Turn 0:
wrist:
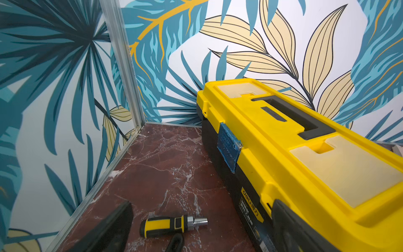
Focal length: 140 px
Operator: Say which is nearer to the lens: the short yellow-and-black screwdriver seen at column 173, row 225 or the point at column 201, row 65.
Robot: the short yellow-and-black screwdriver seen at column 173, row 225
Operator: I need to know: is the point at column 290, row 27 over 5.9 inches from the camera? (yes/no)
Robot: yes
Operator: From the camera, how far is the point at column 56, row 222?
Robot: 11.2 inches
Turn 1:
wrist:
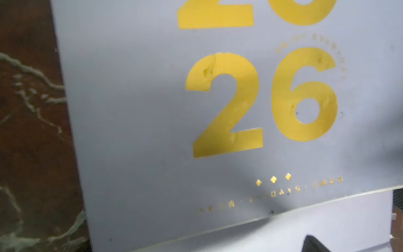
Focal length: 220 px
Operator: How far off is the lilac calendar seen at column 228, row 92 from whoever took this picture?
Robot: 3.4 inches
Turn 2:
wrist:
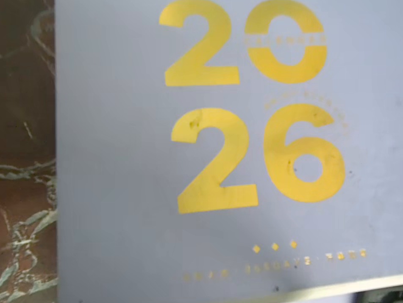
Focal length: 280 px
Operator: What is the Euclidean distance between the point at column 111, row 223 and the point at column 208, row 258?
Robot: 1.2 inches
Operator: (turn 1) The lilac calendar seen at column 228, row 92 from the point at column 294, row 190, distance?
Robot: 2.0 inches
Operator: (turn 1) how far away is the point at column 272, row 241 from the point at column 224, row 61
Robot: 3.4 inches
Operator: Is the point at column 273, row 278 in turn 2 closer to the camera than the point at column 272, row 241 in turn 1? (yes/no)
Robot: yes
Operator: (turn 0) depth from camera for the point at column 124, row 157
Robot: 15.4 inches
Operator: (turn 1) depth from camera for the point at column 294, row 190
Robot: 3.9 inches
